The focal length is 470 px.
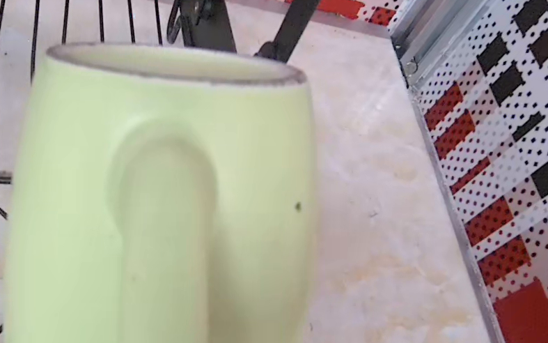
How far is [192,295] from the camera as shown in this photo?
0.071 meters

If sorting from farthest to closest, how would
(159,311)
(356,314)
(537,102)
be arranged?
1. (537,102)
2. (356,314)
3. (159,311)

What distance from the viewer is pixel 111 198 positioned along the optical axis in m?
0.083

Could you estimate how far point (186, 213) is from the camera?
75 millimetres

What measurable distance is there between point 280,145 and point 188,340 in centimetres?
4.4

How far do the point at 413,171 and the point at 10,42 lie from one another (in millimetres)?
267

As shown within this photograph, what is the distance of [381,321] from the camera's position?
262 mm

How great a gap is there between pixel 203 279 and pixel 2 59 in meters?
0.237

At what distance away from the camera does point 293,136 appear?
103mm

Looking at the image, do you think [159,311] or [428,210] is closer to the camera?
[159,311]

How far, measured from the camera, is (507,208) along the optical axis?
38.9cm

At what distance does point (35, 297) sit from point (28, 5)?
25.4 centimetres

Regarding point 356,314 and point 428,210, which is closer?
point 356,314

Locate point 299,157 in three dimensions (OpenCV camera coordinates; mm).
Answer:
(4, -2, 105)

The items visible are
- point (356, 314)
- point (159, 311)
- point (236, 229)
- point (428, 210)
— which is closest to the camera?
point (159, 311)

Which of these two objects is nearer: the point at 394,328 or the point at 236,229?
the point at 236,229

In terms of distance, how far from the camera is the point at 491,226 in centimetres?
39.7

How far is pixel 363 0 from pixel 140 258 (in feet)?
1.400

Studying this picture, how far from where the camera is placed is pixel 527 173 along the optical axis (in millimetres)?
382

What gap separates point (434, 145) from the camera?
1.526ft

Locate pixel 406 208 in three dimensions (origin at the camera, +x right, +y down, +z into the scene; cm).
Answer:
(7.7, 2.4, 32.3)

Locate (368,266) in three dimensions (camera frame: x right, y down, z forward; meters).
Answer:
(0.050, 0.051, 0.281)

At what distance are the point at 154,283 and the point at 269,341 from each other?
0.130 feet
